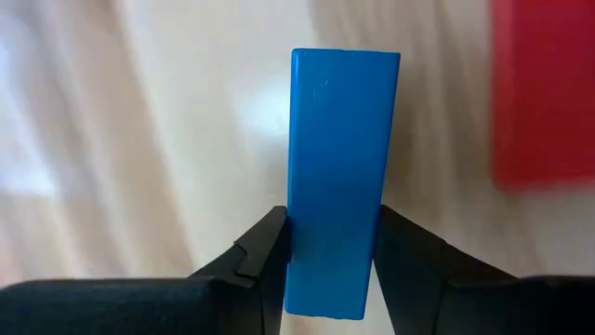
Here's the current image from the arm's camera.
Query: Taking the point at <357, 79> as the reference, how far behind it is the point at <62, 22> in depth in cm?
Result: 6.6 centimetres
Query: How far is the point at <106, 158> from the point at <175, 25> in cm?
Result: 7.9 centimetres
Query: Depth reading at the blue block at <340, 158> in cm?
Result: 8.9 centimetres
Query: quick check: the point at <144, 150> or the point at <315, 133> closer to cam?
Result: the point at <315, 133>
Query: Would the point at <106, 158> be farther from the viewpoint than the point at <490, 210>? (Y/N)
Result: Y
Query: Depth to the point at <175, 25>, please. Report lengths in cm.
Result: 13.5 centimetres
